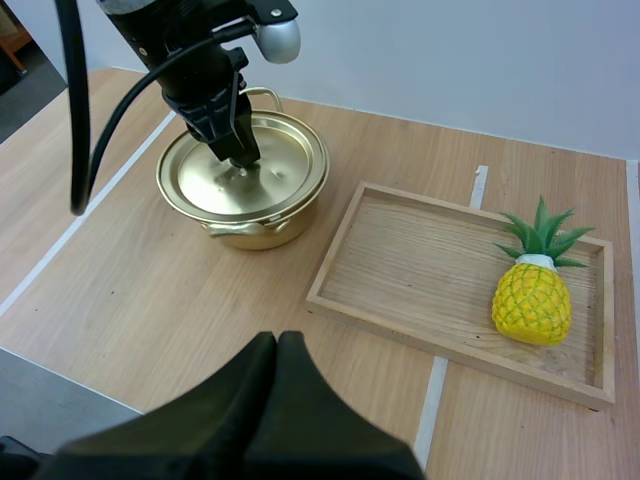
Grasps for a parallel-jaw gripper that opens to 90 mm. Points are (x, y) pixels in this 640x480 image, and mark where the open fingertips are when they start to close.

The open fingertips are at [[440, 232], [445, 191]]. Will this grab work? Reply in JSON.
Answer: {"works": true}

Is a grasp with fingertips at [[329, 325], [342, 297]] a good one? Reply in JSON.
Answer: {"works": false, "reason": "off_balance"}

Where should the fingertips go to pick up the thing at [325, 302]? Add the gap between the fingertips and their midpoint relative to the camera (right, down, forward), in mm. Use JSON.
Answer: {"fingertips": [[438, 364], [446, 331]], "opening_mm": 31, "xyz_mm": [104, 91, 339]}

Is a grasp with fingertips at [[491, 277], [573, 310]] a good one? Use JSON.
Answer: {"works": true}

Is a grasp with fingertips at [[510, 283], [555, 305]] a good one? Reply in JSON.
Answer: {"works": false, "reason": "too_narrow"}

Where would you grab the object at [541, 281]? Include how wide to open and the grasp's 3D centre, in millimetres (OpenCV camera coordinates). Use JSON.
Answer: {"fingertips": [[487, 291], [585, 271]], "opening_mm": 90, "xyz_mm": [186, 33, 337]}

